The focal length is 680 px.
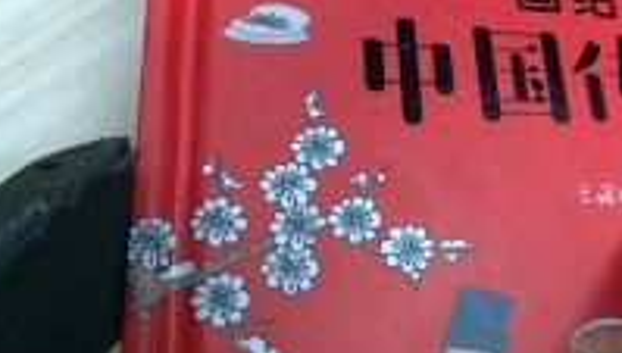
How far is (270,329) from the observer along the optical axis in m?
0.090

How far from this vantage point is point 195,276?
0.091 metres

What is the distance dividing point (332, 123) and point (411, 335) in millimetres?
32

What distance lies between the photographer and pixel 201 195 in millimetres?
94

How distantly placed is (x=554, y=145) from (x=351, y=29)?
3.6 cm

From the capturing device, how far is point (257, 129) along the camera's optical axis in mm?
98

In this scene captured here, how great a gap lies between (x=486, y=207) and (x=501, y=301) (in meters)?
0.013

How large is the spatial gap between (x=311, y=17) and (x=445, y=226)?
38 mm

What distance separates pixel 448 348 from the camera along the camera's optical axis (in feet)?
0.301

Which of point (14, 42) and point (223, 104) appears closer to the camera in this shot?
point (223, 104)

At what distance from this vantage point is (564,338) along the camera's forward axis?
0.306 ft

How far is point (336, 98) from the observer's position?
10.0 centimetres

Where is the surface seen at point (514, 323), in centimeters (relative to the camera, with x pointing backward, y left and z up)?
(-9.3, -2.8, -2.0)

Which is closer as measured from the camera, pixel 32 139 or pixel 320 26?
pixel 320 26

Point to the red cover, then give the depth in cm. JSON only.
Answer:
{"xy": [501, 129], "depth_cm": 10.1}

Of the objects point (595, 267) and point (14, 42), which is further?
point (14, 42)

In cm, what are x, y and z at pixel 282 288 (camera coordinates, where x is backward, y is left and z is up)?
(-9.2, 0.3, -1.5)

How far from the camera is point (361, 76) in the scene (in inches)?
3.99
